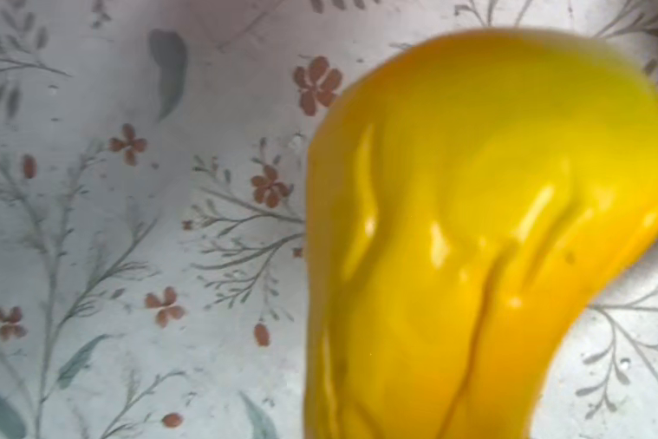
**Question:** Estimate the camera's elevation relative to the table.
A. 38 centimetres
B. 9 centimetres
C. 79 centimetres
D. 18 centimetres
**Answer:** D. 18 centimetres

